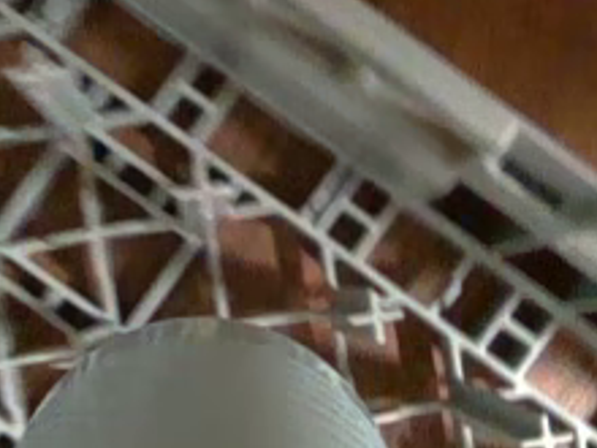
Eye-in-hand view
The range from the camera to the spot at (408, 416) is 31.5 centimeters.
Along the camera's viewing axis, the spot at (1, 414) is 28.8 centimeters out.
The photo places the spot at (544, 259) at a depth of 32.2 centimeters.
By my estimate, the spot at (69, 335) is 29.5 centimeters from the camera.
